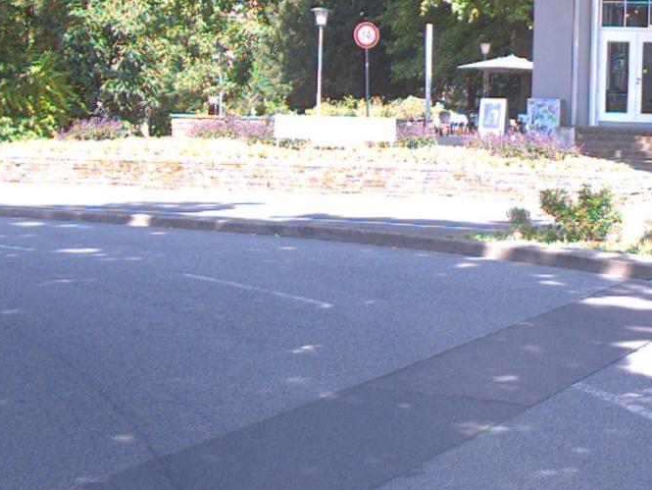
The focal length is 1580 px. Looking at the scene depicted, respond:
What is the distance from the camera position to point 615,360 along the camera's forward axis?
10381 mm

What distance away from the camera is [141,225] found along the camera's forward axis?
2214 centimetres

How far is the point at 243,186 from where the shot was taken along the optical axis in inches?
1111

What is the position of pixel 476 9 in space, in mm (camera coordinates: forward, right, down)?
(69921, 6668, -9988)

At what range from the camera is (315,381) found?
962 centimetres

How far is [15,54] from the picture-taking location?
34328 mm

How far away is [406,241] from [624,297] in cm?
540

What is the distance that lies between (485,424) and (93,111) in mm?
29088

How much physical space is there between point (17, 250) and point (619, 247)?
6.64m

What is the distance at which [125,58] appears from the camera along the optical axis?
36.2 meters

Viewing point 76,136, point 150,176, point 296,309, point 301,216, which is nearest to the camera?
point 296,309

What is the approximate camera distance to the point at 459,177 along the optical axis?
26.3 m

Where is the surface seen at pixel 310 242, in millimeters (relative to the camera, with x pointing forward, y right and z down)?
(19265, -176, -39)

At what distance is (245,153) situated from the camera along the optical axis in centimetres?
2874

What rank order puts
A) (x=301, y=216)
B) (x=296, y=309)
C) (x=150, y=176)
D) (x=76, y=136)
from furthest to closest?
(x=76, y=136)
(x=150, y=176)
(x=301, y=216)
(x=296, y=309)

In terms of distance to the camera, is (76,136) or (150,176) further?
(76,136)

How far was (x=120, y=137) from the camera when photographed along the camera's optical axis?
32.4 m

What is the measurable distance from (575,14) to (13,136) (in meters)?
13.4

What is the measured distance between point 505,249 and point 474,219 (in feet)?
13.0

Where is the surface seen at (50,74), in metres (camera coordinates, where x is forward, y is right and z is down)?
(35.07, -5.92, -3.55)

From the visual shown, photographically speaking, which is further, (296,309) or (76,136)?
(76,136)

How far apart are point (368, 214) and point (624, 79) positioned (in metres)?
24.4
